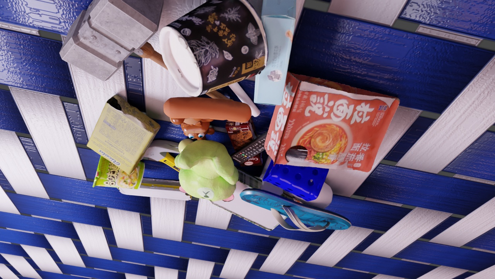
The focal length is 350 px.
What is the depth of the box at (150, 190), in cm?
99.5
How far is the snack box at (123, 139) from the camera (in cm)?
78.9
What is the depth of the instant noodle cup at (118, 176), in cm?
89.1
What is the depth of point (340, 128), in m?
0.626
